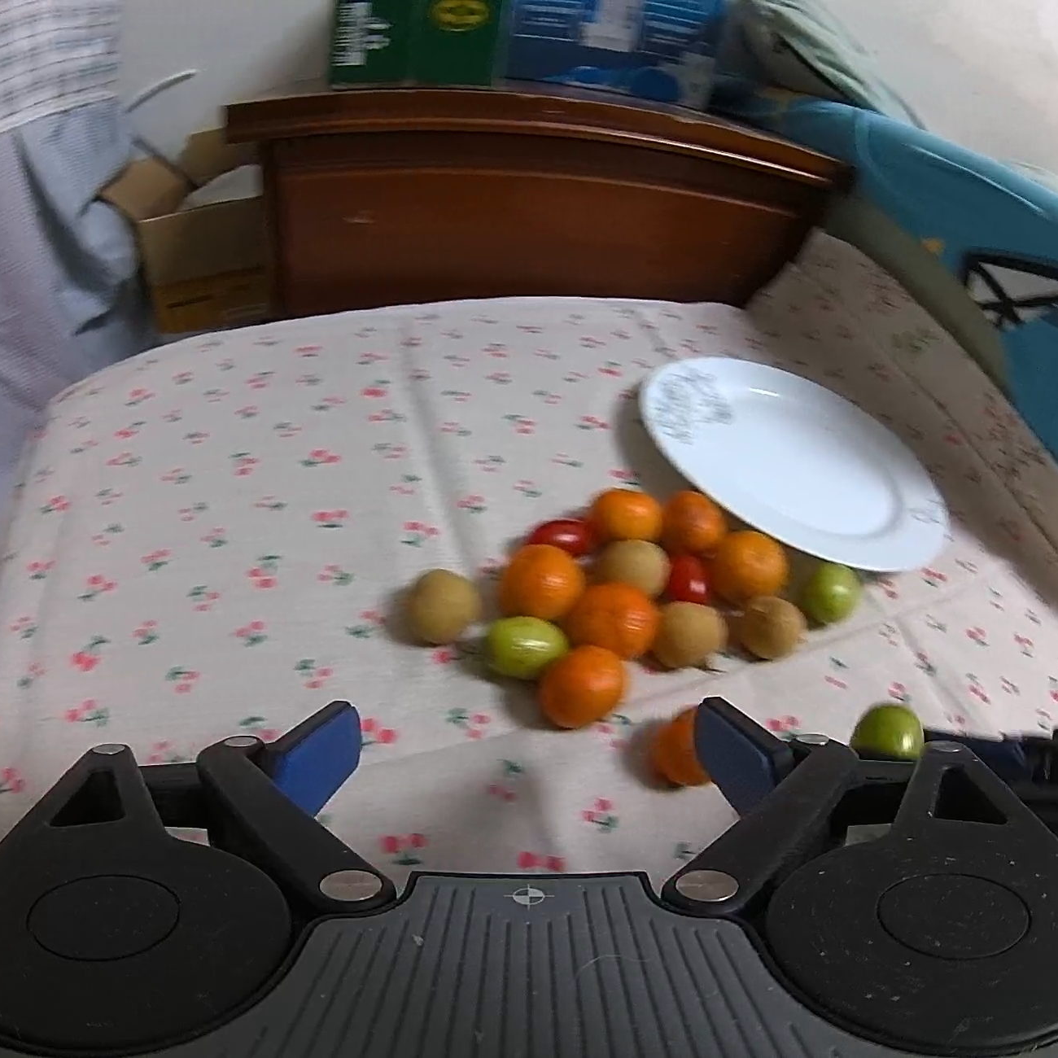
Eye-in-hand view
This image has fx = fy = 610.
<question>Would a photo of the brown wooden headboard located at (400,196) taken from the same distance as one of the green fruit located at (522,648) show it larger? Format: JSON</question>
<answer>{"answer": "yes"}</answer>
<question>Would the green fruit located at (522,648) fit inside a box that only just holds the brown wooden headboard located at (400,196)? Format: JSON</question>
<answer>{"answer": "yes"}</answer>
